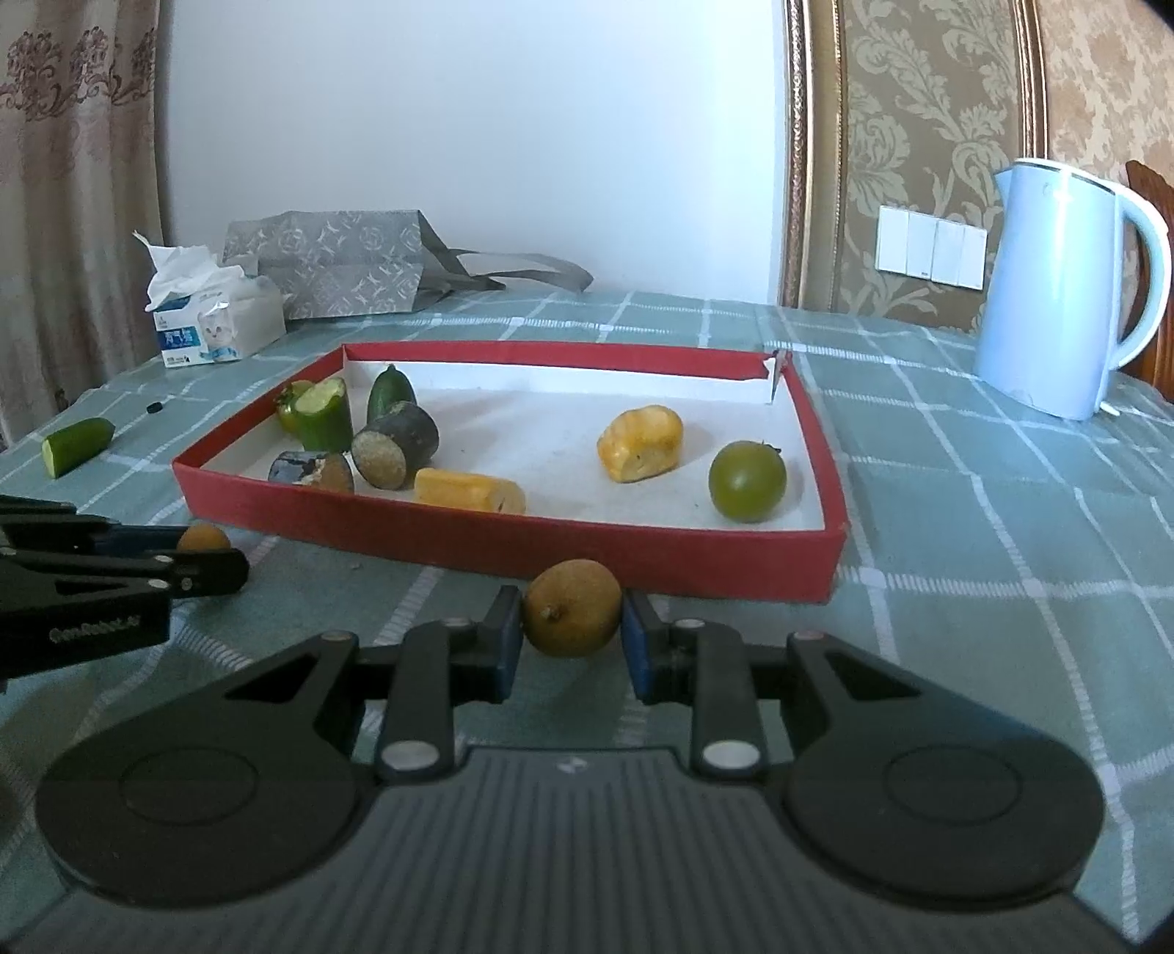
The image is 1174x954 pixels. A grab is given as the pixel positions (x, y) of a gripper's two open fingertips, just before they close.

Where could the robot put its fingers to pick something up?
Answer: [[565, 456], [712, 456]]

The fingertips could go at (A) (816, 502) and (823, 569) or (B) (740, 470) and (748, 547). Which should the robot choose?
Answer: B

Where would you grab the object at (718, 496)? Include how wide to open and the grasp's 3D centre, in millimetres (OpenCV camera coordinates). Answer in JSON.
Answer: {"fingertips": [[693, 498], [794, 517]], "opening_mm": 47, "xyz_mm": [77, 18, 236]}

